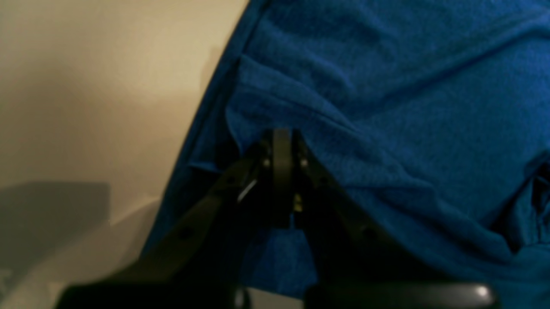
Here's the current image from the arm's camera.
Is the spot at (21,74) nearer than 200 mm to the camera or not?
yes
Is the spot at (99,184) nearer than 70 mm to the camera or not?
no
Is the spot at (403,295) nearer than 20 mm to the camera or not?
no
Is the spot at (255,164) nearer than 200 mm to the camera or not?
yes
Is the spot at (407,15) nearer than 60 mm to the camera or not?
no
